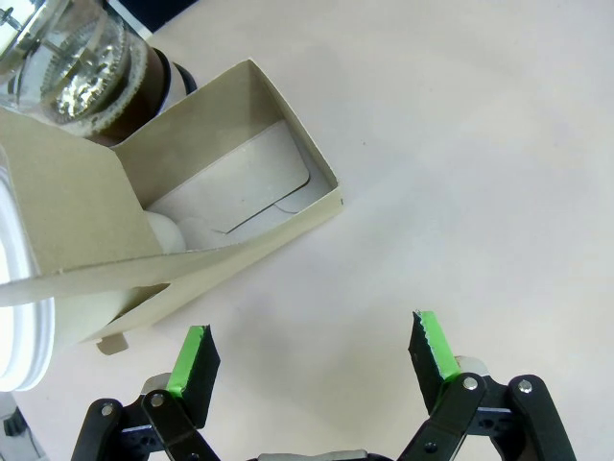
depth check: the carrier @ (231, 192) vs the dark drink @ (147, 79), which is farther The farther one is the carrier.
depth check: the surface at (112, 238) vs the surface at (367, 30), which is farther The farther one is the surface at (367, 30).
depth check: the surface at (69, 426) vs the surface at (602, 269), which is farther The farther one is the surface at (69, 426).
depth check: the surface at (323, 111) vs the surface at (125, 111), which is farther The farther one is the surface at (323, 111).
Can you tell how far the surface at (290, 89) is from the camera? It's 25.3 centimetres away.
